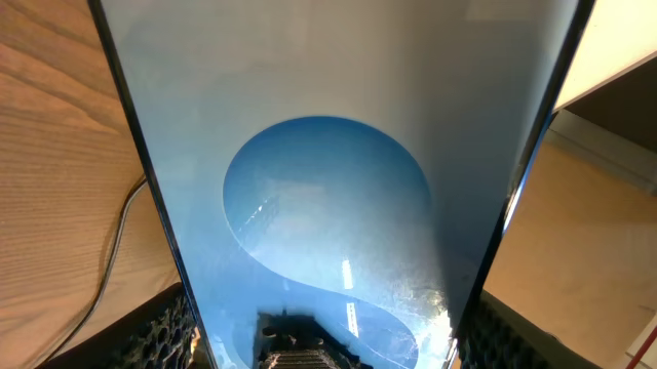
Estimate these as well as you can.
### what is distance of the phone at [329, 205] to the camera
The camera is separated from the phone at [329, 205] by 7.9 centimeters.

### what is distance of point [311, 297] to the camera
The camera is separated from point [311, 297] by 9.1 centimeters.

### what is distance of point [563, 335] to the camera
The camera is separated from point [563, 335] by 70.9 centimeters.

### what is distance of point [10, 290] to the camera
The camera is separated from point [10, 290] by 25.3 centimeters.

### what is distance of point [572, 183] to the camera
The camera is separated from point [572, 183] by 72.5 centimeters.

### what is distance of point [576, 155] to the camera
The camera is separated from point [576, 155] by 72.8 centimeters.

